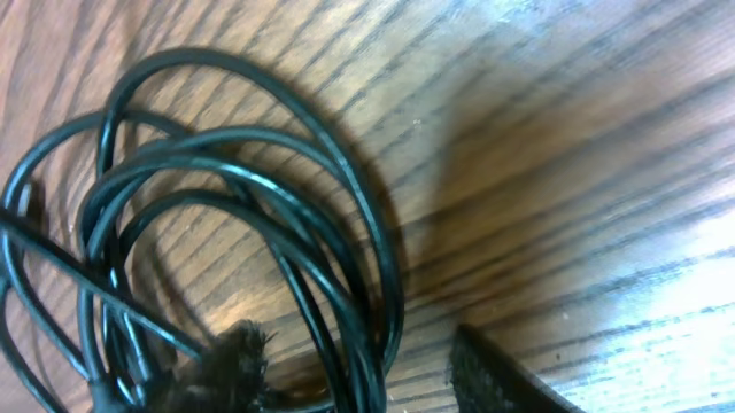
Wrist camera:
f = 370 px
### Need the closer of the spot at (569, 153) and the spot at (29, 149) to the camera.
the spot at (569, 153)

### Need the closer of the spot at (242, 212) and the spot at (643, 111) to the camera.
the spot at (643, 111)

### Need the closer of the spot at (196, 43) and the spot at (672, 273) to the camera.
the spot at (672, 273)

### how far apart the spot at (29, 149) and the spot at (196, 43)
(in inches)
3.0 in

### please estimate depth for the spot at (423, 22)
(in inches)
3.2 in

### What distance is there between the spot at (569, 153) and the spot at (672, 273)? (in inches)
1.3 in

